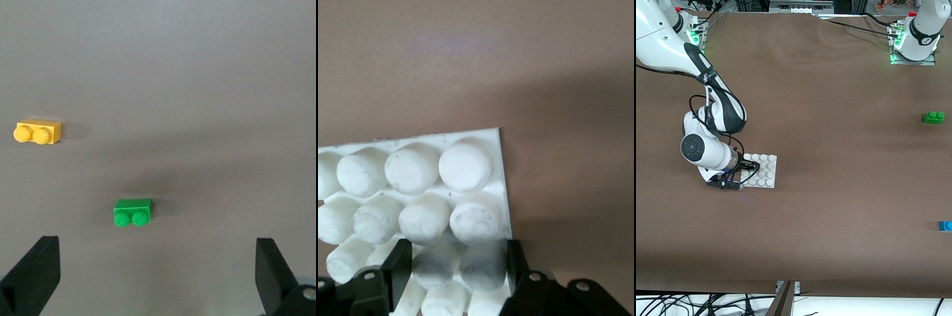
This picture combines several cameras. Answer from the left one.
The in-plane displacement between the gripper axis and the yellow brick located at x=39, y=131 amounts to 22.4 cm left and 0.7 cm up.
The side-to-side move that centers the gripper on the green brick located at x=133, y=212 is 7.3 cm left.
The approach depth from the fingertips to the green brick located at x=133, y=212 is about 41.2 cm.
